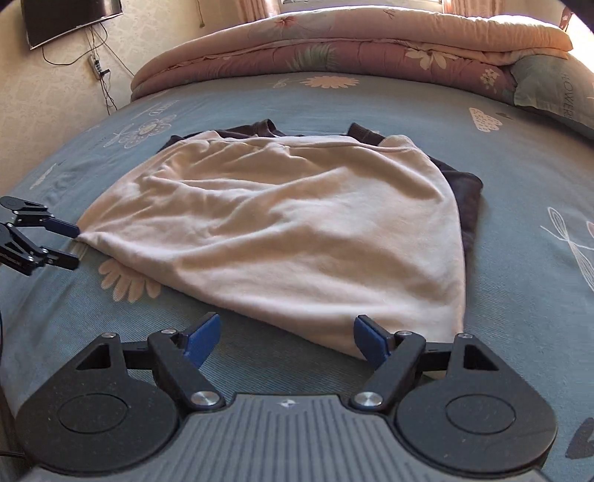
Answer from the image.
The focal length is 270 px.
What distance separates the point at (x=423, y=268) from the point at (x=339, y=194)?
Options: 4.3 in | 2.9 in | 6.3 in
4.3 in
Guess how far the point at (x=423, y=268) is from the lens.
Options: 0.9 in | 7.1 in | 3.6 in | 1.8 in
7.1 in
Estimate the extra distance from the camera to the point at (x=426, y=137) compared with the point at (x=339, y=194).
Options: 17.0 in | 3.6 in | 1.6 in | 7.8 in
3.6 in
Give me the depth of the point at (x=56, y=167).
Options: 15.0 in | 25.0 in
25.0 in
What's the camera depth reading for the point at (x=337, y=28)?
Options: 72.9 in | 23.7 in | 41.6 in | 13.5 in
23.7 in
what is distance of the point at (x=49, y=268) to the camera
Options: 1.1 in | 11.1 in | 5.2 in | 2.4 in
11.1 in
Range to the point at (x=202, y=306)?
Options: 3.9 in | 8.1 in
8.1 in
